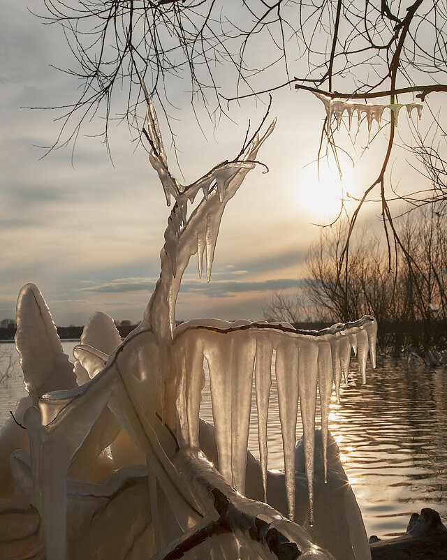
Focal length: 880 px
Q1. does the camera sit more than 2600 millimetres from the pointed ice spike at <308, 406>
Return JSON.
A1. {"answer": false}

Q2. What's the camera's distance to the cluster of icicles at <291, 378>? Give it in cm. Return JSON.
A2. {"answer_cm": 190.3}

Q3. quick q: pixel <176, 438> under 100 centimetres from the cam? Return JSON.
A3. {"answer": false}

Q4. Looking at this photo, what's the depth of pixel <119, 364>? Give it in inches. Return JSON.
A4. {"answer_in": 71.0}

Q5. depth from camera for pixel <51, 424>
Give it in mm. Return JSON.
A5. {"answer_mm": 1797}

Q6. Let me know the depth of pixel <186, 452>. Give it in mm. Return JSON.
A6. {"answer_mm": 1883}

